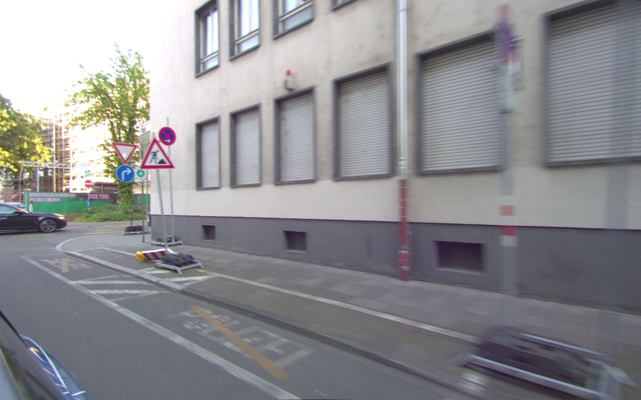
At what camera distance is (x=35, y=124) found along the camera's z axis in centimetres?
5169

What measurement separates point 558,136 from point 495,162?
2.68ft

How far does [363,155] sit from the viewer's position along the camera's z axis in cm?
654

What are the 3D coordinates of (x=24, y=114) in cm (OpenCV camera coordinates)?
(-4442, -1253, 5082)

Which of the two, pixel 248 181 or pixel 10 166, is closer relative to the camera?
pixel 248 181

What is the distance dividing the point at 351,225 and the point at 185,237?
6579 mm

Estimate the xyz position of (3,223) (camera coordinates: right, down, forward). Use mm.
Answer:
(-14081, 1099, 15018)

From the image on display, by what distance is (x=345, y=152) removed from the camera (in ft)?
22.4

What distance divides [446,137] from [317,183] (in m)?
2.78

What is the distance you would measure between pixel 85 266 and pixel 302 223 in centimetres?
552

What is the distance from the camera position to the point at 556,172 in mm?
4431

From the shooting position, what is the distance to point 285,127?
26.3 feet

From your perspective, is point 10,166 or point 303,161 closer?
point 303,161

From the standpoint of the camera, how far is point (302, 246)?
7679 mm

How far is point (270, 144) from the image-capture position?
8116mm

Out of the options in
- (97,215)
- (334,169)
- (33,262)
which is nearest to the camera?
(334,169)

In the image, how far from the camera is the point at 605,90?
4.21 metres

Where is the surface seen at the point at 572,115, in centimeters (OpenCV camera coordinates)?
(342, -108, 443)

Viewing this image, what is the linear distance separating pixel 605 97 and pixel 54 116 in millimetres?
70385

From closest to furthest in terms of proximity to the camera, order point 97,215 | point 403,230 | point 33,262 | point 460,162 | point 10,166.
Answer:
point 460,162 → point 403,230 → point 33,262 → point 97,215 → point 10,166

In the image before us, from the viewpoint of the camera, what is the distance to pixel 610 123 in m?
4.19

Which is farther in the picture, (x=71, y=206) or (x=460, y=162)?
(x=71, y=206)

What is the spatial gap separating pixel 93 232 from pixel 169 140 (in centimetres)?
1064
